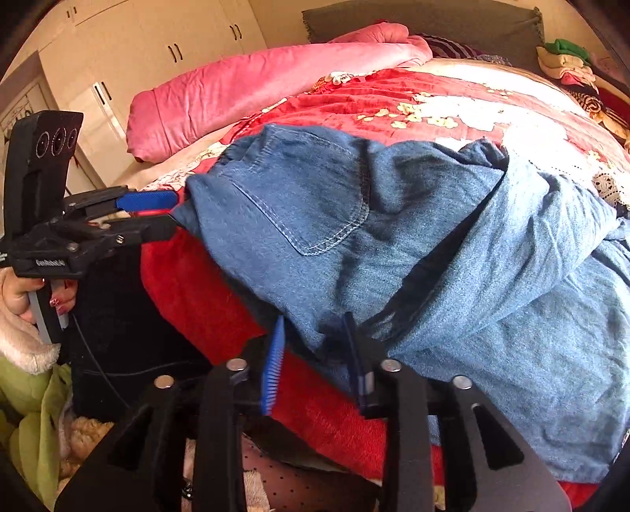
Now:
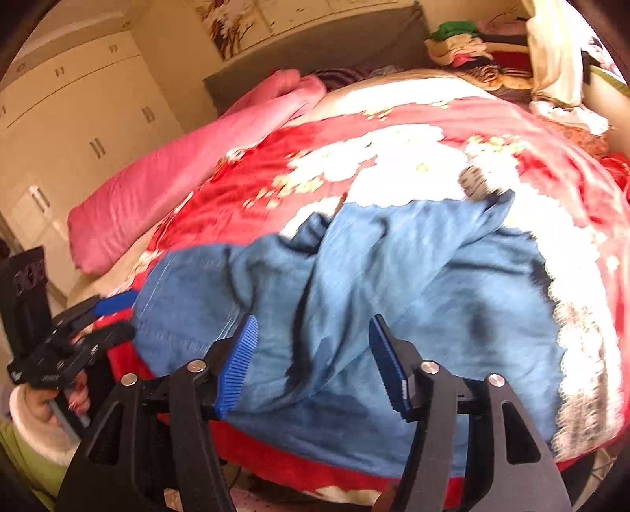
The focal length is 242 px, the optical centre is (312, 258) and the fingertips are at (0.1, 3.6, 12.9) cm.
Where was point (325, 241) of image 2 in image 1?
[511, 164]
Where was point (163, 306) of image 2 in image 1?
[255, 181]
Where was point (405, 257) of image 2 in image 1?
[575, 218]
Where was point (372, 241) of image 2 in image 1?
[544, 191]
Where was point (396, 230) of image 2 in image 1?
[565, 191]
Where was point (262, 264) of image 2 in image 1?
[431, 161]
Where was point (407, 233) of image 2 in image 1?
[573, 199]
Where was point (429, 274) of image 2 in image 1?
[591, 247]
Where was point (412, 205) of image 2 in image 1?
[565, 178]
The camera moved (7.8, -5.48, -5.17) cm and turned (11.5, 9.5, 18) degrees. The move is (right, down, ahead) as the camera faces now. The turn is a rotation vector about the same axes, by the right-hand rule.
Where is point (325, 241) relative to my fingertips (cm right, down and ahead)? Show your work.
Same point in image 1: (511, 164)
Lens distortion: too large to triangulate
Depth by eye ≈ 19.2 cm
Right of the camera = (x − centre x) × depth ÷ focal length = (325 − 312) × 19.2 ÷ 242 = 1.0 cm
Down from the camera = (y − centre y) × depth ÷ focal length = (241 − 258) × 19.2 ÷ 242 = -1.3 cm
Offset = (right, down, depth) − fingertips = (1.0, -1.3, 19.2) − (0.1, 3.6, 12.9) = (0.9, -4.9, 6.3) cm
Would closing now pinch that exact spot? no
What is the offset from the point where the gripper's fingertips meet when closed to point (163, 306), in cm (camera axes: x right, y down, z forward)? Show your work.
Same point in image 1: (255, 181)
Lens distortion: too large to triangulate
Depth by eye ≈ 22.6 cm
Right of the camera ≈ -16.5 cm
Down from the camera ≈ 5.2 cm
Offset = (right, down, depth) − fingertips = (-16.5, 5.2, 22.6) − (0.1, 3.6, 12.9) = (-16.6, 1.6, 9.7) cm
Would closing now pinch that exact spot? no
